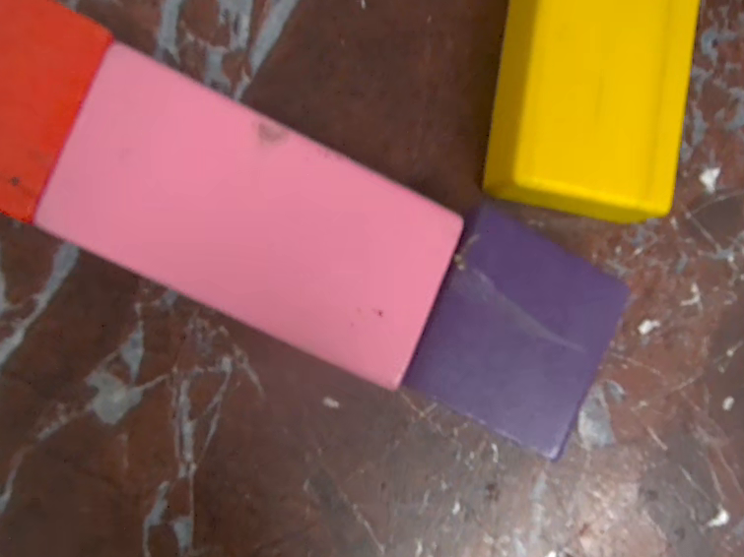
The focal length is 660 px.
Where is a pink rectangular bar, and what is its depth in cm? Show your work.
Pixel: (189, 188)
Edges: (71, 132), (433, 300)
Size in the image = sqrt((433 - 71)**2 + (300 - 132)**2) = 399 px
Actual size ~ 6.0 cm
Depth = focal length * actual size / size in the image = 660 * 6.0 / 399 = 9.9 cm
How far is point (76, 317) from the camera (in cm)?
11.2
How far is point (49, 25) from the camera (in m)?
0.097
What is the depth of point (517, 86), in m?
0.111
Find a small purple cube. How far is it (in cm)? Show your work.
Pixel: (524, 319)
Edges: (476, 420), (555, 245)
Size in the image = sqrt((555 - 476)**2 + (420 - 245)**2) = 192 px
Actual size ~ 3.0 cm
Depth = focal length * actual size / size in the image = 660 * 3.0 / 192 = 10.3 cm
